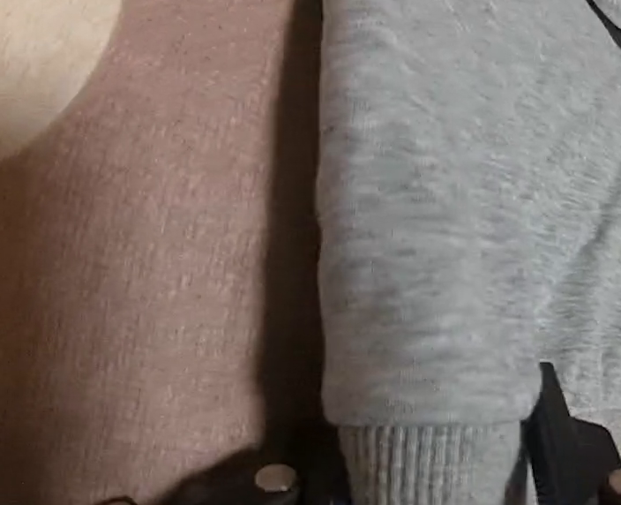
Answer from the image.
Input: Find the real distance, not the image one, between point [334, 217] and the bed at pixel [21, 327]. Round it. Use a full sentence.
Output: Measured point to point, point [334, 217] and the bed at pixel [21, 327] are 2 inches apart.
Input: Find the real distance, not the image one, between point [369, 214] and point [124, 155]. Round it. Use a full sentence.
Output: Measured point to point, point [369, 214] and point [124, 155] are 2 inches apart.
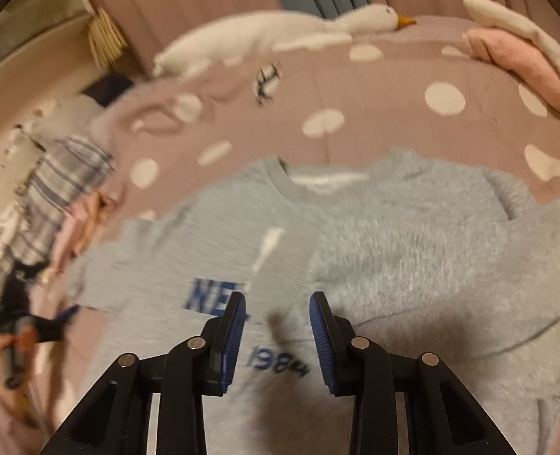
Input: Find the real distance, not the image one, between the grey sweatshirt at pixel [394, 263] and the bedspread at pixel [394, 101]. Round it. Use a full sentence.
Output: Measured point to point, the grey sweatshirt at pixel [394, 263] and the bedspread at pixel [394, 101] are 10 inches apart.
Input: Find the real distance, not the image one, between point [173, 225] and point [414, 292]. Round it. Use a full sentence.
Output: Measured point to point, point [173, 225] and point [414, 292] are 11 inches apart.
